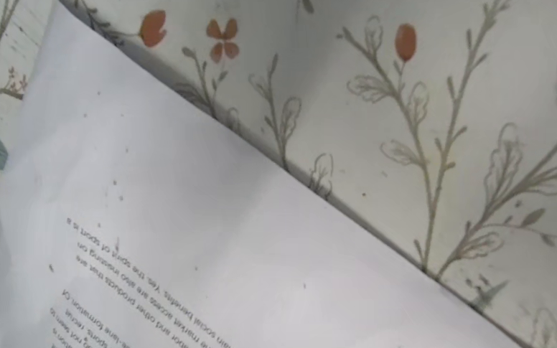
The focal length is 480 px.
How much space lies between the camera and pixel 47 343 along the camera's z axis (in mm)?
219

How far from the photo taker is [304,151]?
140 millimetres

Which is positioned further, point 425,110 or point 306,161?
point 306,161

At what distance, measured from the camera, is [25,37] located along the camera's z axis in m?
0.198

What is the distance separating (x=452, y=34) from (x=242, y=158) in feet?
0.228

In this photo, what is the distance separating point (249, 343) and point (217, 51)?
86 mm

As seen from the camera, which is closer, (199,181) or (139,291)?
(199,181)

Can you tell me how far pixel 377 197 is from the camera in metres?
0.129

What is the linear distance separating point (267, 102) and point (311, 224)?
35 millimetres

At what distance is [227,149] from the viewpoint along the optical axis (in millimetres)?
155

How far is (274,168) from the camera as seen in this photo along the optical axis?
0.146 metres

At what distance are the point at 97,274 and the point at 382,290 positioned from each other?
0.375ft

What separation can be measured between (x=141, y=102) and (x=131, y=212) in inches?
1.40

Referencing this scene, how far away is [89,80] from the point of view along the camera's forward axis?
18.3 centimetres

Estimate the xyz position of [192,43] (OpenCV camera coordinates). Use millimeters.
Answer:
(-24, -35, 157)

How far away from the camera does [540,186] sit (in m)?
0.105

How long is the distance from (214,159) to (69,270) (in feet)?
0.279

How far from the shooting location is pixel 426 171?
0.395 ft

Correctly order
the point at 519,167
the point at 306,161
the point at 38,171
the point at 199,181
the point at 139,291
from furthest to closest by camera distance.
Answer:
the point at 38,171, the point at 139,291, the point at 199,181, the point at 306,161, the point at 519,167

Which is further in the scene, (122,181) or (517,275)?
(122,181)

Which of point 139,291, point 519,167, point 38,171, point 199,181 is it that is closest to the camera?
point 519,167

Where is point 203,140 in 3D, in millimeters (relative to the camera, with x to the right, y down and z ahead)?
(-21, -9, 160)

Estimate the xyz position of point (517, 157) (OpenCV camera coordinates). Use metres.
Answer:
(0.057, -0.004, 0.107)
